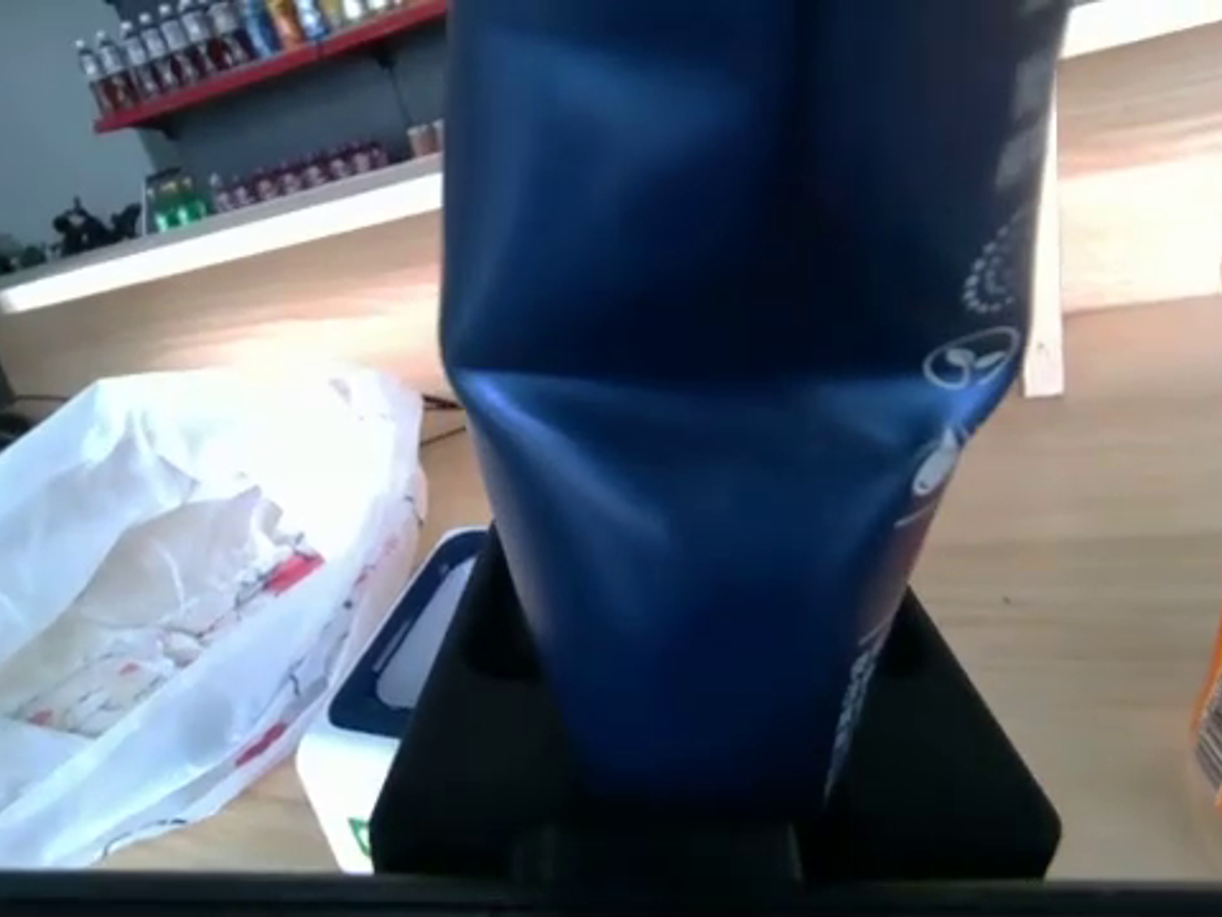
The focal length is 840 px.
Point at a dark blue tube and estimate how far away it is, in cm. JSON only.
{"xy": [742, 166], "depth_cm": 4.4}
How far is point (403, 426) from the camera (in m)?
0.448
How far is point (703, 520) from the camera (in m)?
0.054
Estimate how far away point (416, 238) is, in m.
0.607
